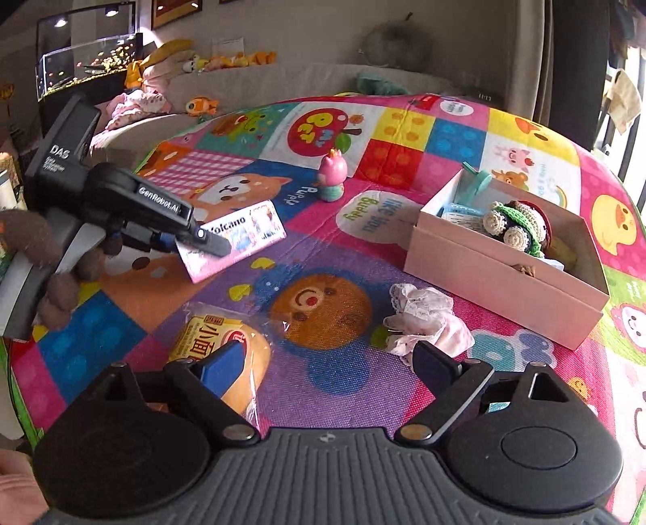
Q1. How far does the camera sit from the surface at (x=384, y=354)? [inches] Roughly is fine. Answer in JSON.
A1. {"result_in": 9}

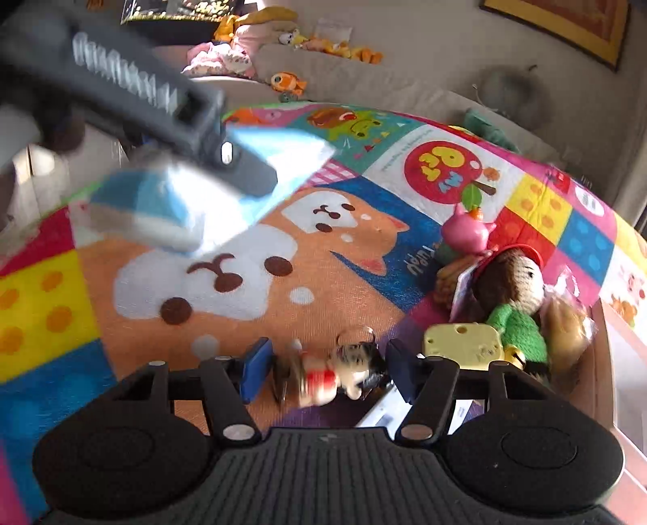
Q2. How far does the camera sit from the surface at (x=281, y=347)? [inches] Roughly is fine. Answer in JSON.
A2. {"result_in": 7}

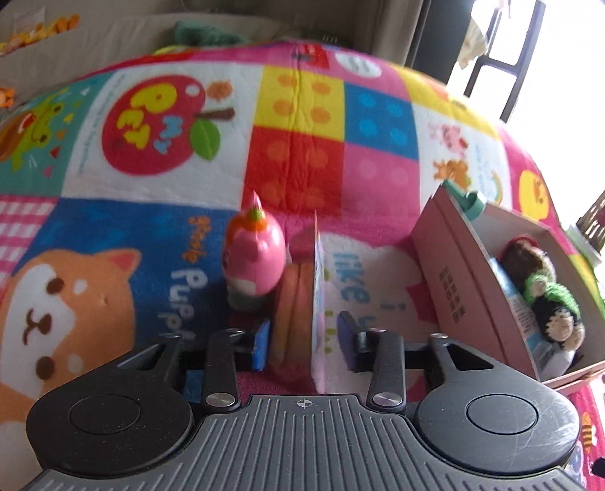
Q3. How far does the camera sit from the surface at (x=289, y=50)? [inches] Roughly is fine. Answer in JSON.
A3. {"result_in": 13}

